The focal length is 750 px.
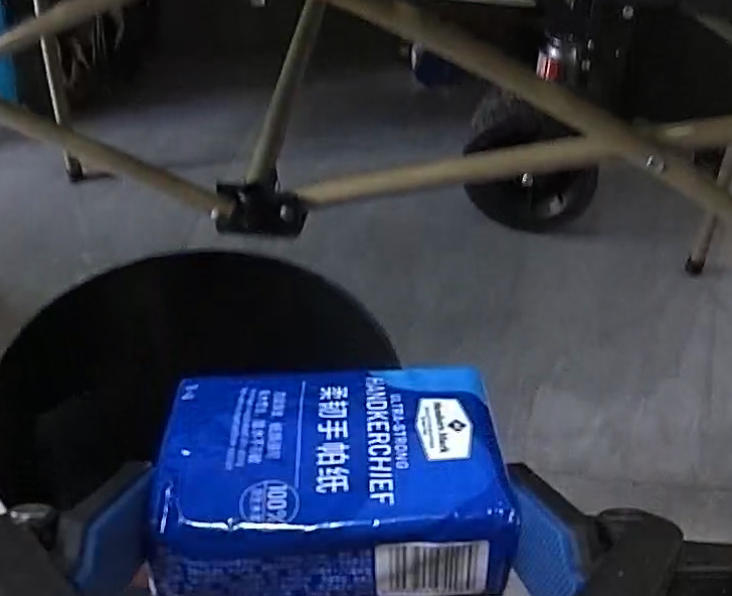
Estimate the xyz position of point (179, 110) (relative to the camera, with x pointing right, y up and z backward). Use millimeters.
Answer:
(-292, 296, -1128)

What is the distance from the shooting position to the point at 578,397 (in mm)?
731

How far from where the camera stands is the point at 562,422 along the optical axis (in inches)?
27.84

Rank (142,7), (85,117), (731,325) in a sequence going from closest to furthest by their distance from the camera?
(731,325), (142,7), (85,117)

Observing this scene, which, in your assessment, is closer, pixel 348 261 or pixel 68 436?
pixel 68 436

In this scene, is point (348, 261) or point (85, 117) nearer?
point (348, 261)

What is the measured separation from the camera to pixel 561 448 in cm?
68.3

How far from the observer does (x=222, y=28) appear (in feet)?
4.493

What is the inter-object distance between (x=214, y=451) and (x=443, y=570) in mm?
48

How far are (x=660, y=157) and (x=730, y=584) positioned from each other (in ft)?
0.942

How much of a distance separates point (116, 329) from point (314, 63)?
0.917 metres

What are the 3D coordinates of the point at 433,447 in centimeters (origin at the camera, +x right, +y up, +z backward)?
(1.3, -2.8, -13.7)

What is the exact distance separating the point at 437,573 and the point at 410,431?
0.028 metres

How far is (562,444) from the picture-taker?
68.9 centimetres

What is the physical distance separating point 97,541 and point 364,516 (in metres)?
0.045

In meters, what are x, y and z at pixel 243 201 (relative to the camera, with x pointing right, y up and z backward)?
(-0.067, 0.053, -0.408)

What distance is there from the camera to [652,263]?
89.0 cm

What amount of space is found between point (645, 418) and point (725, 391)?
0.113m

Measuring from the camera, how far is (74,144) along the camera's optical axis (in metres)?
0.397

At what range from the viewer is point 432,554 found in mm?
123

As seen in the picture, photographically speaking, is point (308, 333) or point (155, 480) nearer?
point (155, 480)

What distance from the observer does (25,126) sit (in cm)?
39.3

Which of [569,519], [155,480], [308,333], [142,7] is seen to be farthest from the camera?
[142,7]
